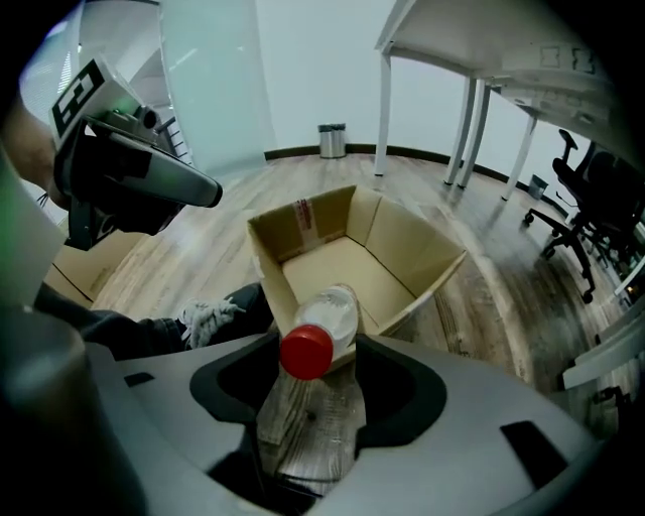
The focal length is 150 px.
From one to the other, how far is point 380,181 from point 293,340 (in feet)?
2.99

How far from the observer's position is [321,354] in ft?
0.26

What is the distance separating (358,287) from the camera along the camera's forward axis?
333 millimetres

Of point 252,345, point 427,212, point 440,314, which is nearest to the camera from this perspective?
point 252,345

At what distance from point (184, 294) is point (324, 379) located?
44.8cm

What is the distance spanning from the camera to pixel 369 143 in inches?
50.07

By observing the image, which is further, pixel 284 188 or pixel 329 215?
pixel 284 188

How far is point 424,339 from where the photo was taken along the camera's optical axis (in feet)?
0.80

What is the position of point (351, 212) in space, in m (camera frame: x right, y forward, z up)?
(0.082, 0.392, 0.120)

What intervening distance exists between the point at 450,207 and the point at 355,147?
45.80 inches

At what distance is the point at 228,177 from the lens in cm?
121.2

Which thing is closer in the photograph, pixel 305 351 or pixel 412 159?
pixel 305 351

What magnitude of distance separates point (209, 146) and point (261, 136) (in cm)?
55.8

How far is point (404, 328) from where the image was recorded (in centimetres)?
26.6

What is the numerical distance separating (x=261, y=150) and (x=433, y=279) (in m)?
1.58

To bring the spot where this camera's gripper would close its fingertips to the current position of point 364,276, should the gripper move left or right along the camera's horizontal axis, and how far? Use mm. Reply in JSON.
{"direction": "right", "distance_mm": 111}

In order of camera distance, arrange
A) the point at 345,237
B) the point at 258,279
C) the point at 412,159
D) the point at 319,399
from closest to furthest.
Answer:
the point at 319,399, the point at 258,279, the point at 345,237, the point at 412,159

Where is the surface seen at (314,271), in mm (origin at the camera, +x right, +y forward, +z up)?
(-13, 370, -35)

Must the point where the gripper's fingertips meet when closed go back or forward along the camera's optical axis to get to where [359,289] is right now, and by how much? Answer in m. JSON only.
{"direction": "forward", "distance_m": 0.222}

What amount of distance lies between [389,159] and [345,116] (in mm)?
584

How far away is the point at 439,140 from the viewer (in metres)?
1.08

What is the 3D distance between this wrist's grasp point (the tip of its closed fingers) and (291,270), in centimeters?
27.8

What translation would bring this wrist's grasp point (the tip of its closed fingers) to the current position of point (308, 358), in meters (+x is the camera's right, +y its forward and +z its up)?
(0.001, -0.030, -0.003)

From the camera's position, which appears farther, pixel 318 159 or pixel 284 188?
pixel 318 159

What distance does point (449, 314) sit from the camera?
266 millimetres

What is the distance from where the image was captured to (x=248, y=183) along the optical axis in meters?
0.97

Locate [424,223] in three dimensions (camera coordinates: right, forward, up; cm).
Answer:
(18.9, 24.2, 6.2)
